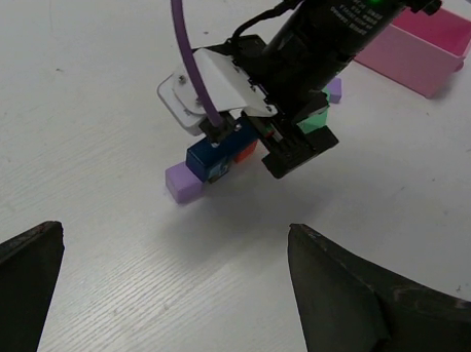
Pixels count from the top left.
(1) Someone wants to drag the pink tray at [423, 48] to the purple cube at [185, 187]. Do they drag it right or left in the picture?
Solution: left
(2) Do you think the purple cube at [185, 187] is narrow enough for the gripper fingers if they open to 60 mm? (Y/N)
Solution: Y
(3) The pink tray at [423, 48] remains still. In the picture, must the purple cube at [185, 187] travel down or up to get to it?
Solution: up
